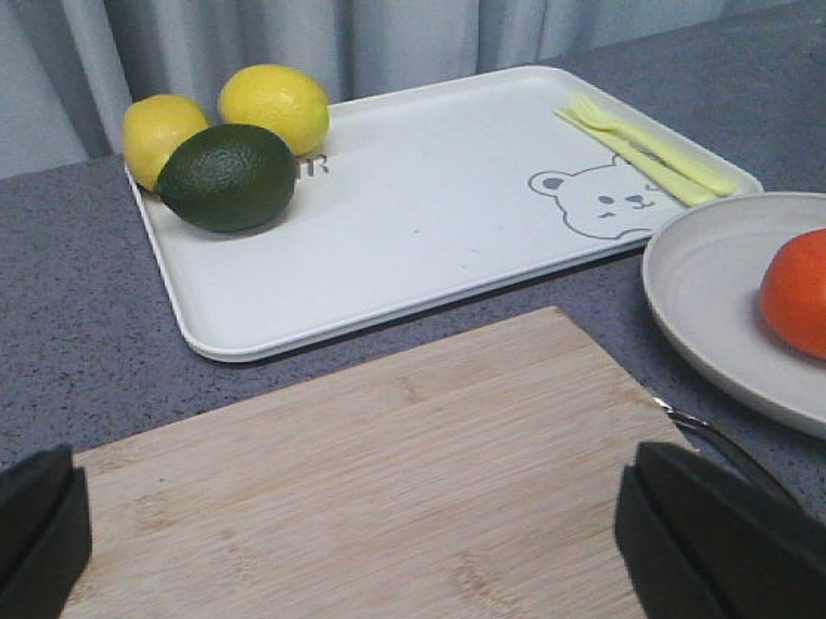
**Which way should the plate at 704,260 slide to get closer to the centre of the photo, right or left?
1: left 2: right**
1

**Which vertical edge of the picture, left or right, is furthest from the plate at 704,260?
1: right 2: left**
2

